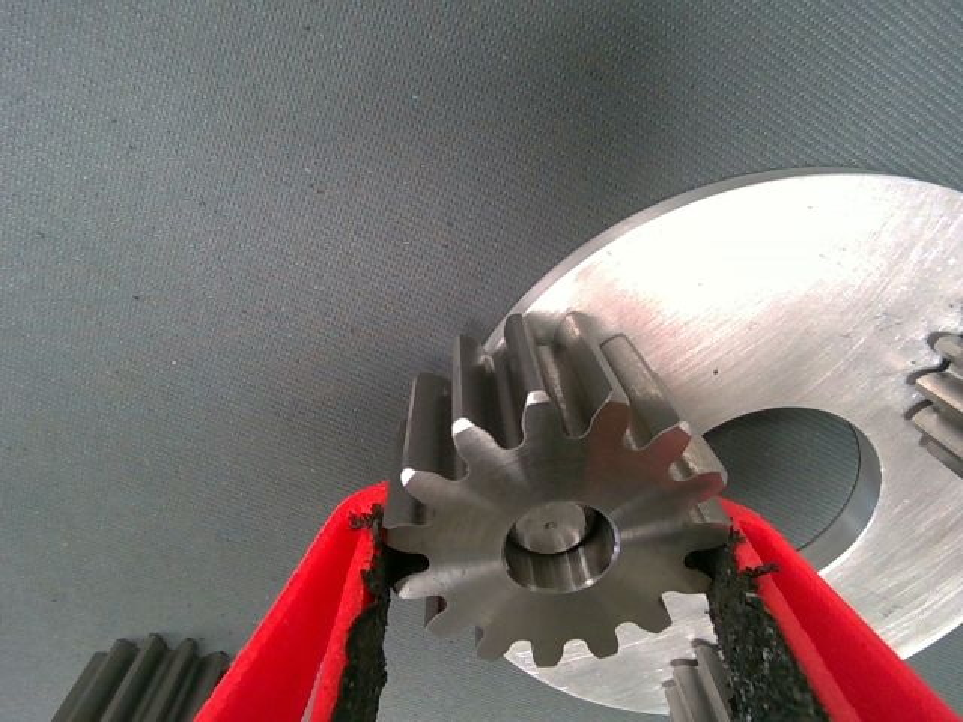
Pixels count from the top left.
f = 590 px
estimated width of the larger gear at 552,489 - 4.4 cm.
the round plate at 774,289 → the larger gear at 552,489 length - 5.6 cm.
